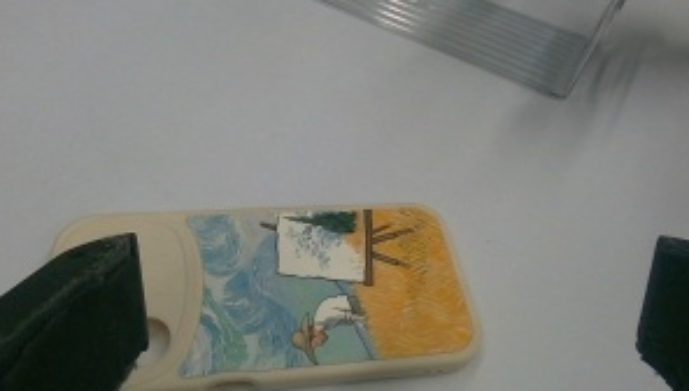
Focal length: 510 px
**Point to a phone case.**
[285, 289]

